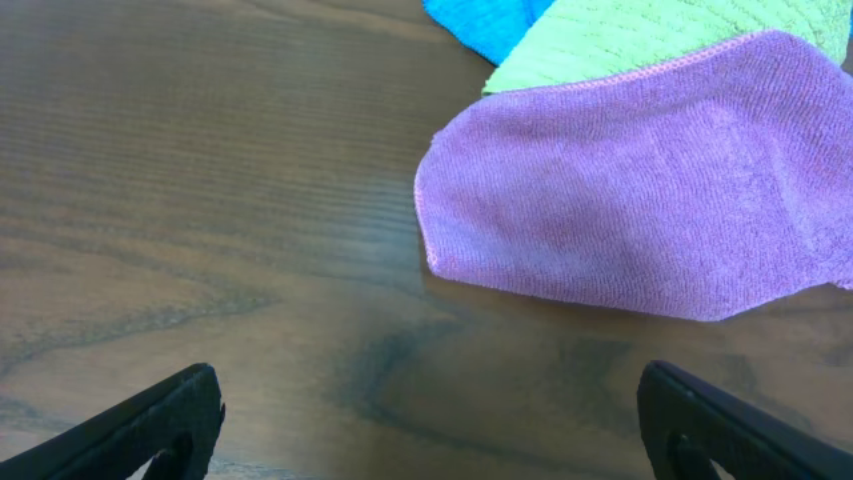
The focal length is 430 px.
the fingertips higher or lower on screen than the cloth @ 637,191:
Lower.
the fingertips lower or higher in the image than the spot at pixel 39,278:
Lower.
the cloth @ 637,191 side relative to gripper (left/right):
Right.
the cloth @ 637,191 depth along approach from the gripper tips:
11.5 cm.
